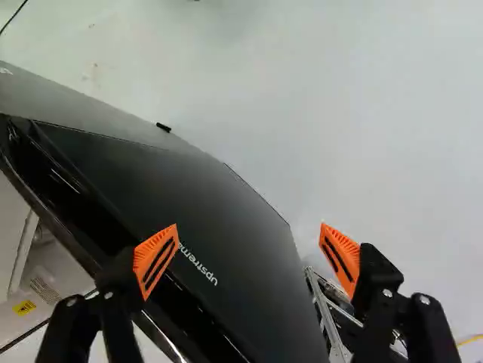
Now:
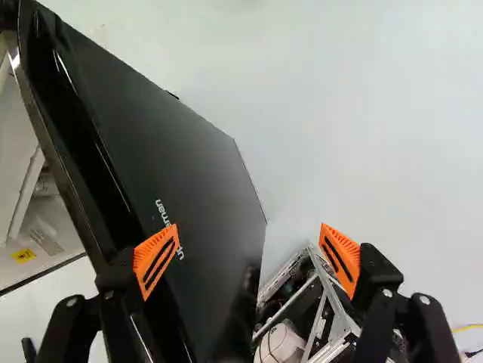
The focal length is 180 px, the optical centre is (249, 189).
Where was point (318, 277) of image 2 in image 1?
[316, 303]
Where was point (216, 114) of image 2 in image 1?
[207, 142]
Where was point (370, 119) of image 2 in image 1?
[356, 136]
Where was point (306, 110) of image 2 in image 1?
[293, 131]
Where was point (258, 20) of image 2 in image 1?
[240, 52]
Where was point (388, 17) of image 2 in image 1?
[363, 38]
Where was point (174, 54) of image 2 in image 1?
[164, 88]
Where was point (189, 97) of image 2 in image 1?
[180, 127]
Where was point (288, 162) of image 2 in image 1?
[280, 182]
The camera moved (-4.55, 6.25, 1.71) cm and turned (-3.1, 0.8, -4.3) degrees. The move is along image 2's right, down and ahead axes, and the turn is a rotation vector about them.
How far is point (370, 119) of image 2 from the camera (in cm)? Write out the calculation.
In image 1: (356, 136)
Lens distortion: small
Without the rotation = (356, 136) rotated by (3.1, -0.8, 4.3) degrees = (358, 134)
Shift in y = 134 - 119 = 15 px
Pixels from centre = 134 - 189 = -55 px
Depth = (focal length * move down - pixels from centre * move ahead) / shift = (180 * 6.25 - (-55) * 1.71) / 15 = (1125 - (-94.05)) / 15 = 1219.05 / 15 = 81.3 cm
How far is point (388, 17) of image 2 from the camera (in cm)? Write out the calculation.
In image 1: (363, 38)
Lens distortion: too large to triangulate
Depth ≈ 74.3 cm
